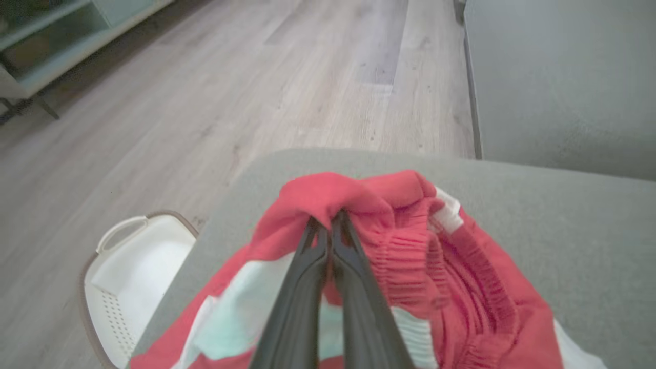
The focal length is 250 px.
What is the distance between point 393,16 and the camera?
64.62 inches

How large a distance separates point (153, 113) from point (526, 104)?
1.486 metres

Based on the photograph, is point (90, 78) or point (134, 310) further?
point (90, 78)

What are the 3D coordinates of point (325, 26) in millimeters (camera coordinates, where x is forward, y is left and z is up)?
(1662, 19, 1136)

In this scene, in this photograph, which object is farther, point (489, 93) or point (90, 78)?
point (90, 78)

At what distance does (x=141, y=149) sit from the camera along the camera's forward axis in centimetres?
105.3

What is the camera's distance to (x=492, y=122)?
0.666 meters

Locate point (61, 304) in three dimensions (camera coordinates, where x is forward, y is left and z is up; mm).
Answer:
(668, 758, -310)

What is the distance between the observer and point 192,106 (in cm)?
122.0

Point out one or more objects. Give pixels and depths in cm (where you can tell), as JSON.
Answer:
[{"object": "garment", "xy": [409, 256]}, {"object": "wood floor", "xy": [205, 102], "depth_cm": 122.5}, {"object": "white basket", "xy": [128, 277], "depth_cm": 55.5}]

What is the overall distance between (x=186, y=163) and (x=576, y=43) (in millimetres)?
1189

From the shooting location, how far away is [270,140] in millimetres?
989

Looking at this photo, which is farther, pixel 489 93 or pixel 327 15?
pixel 327 15

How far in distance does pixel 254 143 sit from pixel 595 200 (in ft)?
3.135

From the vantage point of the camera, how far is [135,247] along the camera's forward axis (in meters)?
0.598

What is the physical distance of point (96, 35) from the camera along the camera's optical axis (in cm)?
135.1

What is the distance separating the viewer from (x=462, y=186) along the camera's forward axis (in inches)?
10.88

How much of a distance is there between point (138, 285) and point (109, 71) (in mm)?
1811
